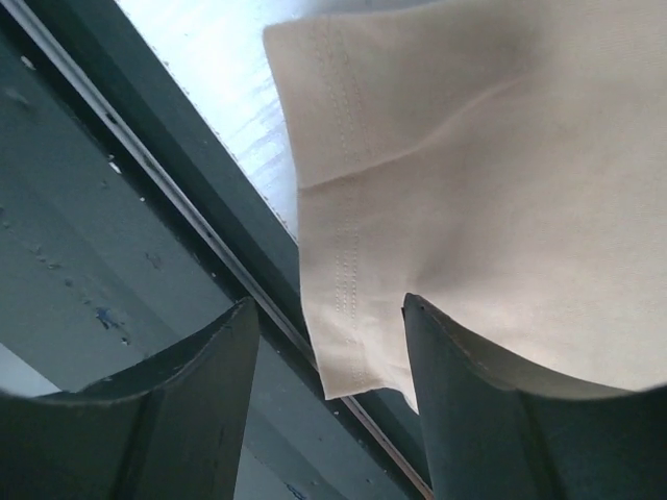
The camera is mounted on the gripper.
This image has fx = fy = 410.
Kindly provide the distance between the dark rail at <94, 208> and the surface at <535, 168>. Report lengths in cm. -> 16.0 centimeters
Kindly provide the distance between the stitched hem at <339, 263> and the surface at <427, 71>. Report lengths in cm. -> 7.3 centimeters
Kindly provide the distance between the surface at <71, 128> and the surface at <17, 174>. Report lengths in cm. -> 3.3 centimeters
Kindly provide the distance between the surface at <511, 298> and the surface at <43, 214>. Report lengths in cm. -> 18.6 centimeters
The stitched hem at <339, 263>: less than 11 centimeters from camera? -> no
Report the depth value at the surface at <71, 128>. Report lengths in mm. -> 140 millimeters
